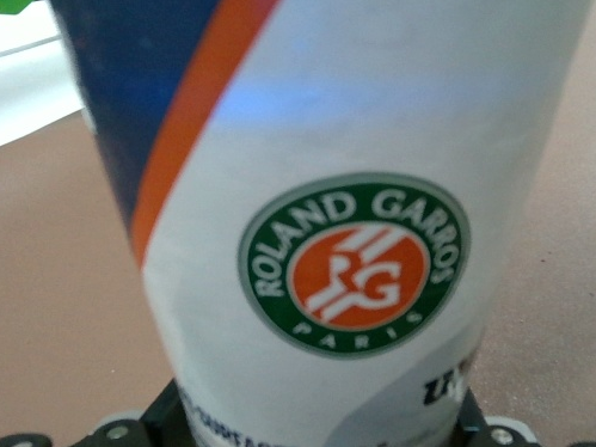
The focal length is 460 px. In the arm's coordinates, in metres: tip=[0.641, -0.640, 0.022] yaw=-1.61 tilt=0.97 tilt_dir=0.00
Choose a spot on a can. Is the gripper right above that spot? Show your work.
Can: at (320, 109)
Going straight down, the gripper lands at: (329, 431)
Gap right in the picture: about 0.015 m
Gap up in the picture: about -0.039 m (measured parallel to the ground, though from here the point appears above the landing spot)
Picture right, in the arm's axes = (cos(yaw), sin(yaw)) = (cos(-1.61), sin(-1.61)) = (-0.039, -0.999)
Picture up, in the arm's axes = (-sin(yaw), cos(yaw)) = (0.999, -0.039)
Move = gap right * picture right + gap up * picture up = 0.015 * (-0.039, -0.999) + (-0.039) * (0.999, -0.039) = (-0.040, -0.013) m
Target = tip + move = (0.641, -0.640) + (-0.040, -0.013) = (0.601, -0.653) m
Distance to move = sqrt((-0.040)^2 + (-0.013)^2) = 0.042 m
Lined up (within 0.02 m)? 0.042 >= 0.02, so no
